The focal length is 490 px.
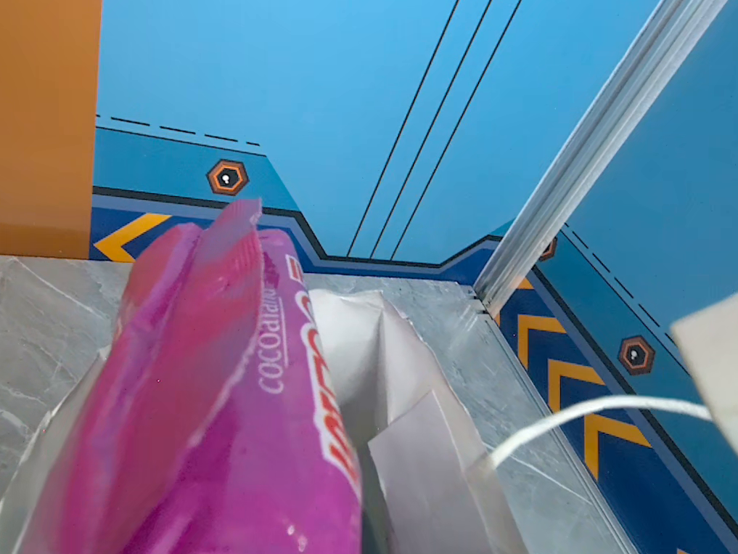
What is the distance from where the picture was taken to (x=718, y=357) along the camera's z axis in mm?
117

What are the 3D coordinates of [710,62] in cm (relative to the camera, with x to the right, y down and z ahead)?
(38.3, -22.7, 56.5)

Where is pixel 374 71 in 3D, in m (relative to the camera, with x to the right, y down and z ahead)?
(0.004, -0.207, 0.520)

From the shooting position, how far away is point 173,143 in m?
0.493

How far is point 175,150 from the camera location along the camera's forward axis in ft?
1.636

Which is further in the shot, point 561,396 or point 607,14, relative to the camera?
point 561,396

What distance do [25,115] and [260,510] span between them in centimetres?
49.4

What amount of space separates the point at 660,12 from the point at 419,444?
622mm

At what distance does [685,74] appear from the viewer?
58.7 centimetres

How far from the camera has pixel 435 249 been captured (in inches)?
29.32

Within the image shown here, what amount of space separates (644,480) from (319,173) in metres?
0.519

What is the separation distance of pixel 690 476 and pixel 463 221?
1.277 feet

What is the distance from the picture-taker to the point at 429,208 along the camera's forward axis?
0.682m

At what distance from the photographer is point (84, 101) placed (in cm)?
43.4

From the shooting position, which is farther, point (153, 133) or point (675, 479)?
point (675, 479)

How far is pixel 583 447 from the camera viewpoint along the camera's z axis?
684mm

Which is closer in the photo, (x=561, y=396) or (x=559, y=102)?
(x=559, y=102)

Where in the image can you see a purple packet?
(207, 474)
